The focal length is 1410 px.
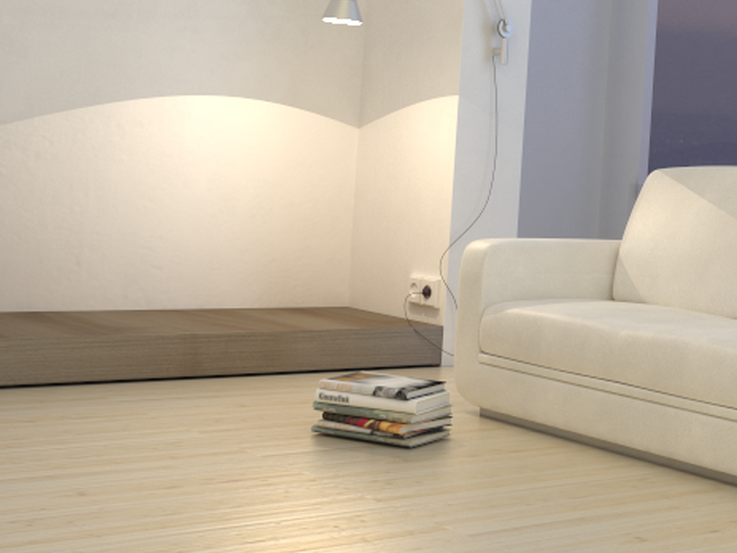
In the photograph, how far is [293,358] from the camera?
5.30 metres

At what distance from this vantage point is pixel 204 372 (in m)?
5.11

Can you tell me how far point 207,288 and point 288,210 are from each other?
1.58 ft

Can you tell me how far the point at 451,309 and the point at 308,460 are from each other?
6.43ft

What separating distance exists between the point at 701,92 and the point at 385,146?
6.17 meters

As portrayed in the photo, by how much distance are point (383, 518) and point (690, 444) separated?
1.01 meters

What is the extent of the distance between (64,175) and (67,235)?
9.0 inches

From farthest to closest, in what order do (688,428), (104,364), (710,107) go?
1. (710,107)
2. (104,364)
3. (688,428)

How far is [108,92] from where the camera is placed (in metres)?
5.56

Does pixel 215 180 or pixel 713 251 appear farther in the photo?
pixel 215 180

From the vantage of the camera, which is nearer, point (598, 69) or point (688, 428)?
point (688, 428)

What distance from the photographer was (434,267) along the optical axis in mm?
5728

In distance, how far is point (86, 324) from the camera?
5159 millimetres

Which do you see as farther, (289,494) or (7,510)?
(289,494)

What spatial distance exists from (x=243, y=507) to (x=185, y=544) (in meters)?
0.33

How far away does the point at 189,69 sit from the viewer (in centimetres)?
573

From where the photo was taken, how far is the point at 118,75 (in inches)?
219

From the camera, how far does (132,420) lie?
4.28m

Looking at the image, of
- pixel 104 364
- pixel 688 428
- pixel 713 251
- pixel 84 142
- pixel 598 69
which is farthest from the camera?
pixel 598 69

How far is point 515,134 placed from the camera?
578 centimetres

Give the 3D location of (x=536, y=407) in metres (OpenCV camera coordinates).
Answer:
(0.51, 0.40, 4.33)

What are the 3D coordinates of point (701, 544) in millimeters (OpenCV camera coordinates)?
(729, 588, 3090)

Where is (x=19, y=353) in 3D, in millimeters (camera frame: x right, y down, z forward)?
(-1108, 239, 4741)
